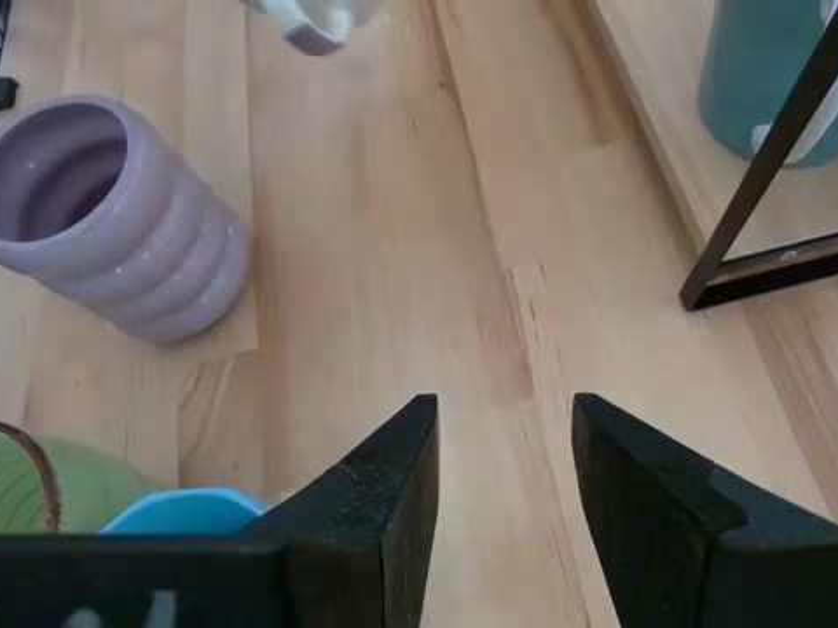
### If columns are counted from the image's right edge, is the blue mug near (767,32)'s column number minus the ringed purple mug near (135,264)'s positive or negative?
negative

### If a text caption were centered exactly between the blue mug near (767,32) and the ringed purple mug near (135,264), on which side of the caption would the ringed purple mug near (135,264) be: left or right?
left

